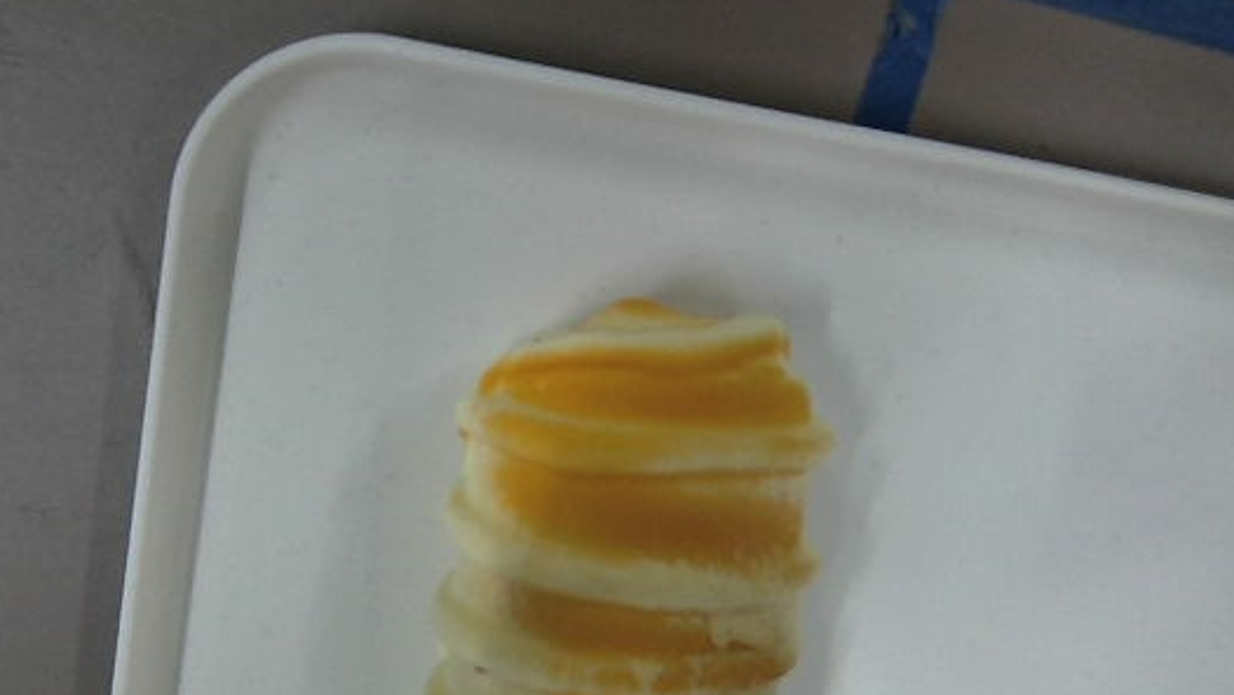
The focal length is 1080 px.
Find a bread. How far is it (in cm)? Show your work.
Pixel: (627, 578)
Edges: (436, 602), (800, 645)
Span in pixels = √((800 - 436)² + (645 - 602)²) = 367 px
Physical span ≈ 6.4 cm
Distance from the camera = focal length × physical span / span in pixels = 1080 × 6.4 / 367 = 18.8 cm
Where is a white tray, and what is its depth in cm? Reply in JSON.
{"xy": [1056, 505], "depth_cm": 21.1}
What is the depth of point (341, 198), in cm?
20.4
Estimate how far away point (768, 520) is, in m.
0.179
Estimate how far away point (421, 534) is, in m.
0.218
